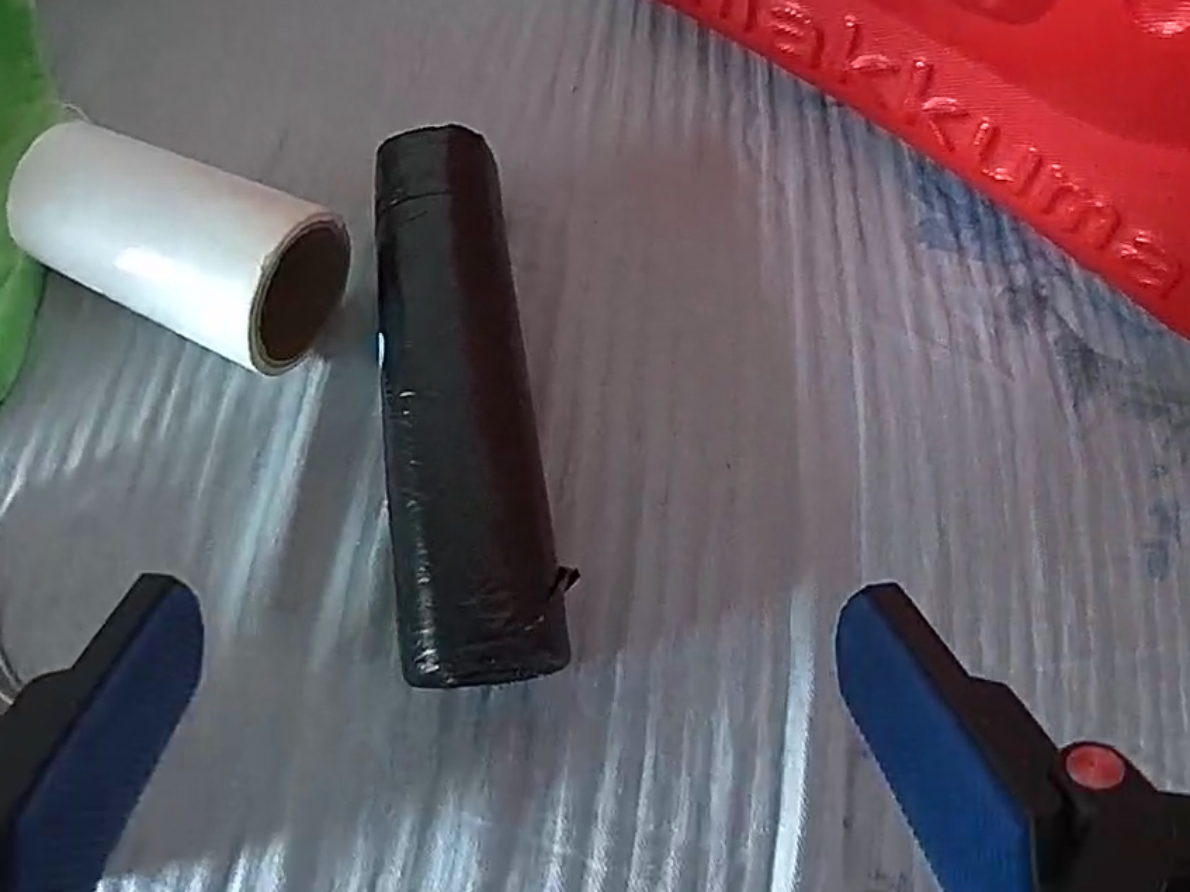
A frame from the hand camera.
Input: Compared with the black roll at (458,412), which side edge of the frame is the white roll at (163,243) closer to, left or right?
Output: left
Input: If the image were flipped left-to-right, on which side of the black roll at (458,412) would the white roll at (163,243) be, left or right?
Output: right
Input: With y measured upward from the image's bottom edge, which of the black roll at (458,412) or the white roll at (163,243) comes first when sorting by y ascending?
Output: the black roll
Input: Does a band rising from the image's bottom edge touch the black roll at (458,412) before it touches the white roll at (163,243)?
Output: yes
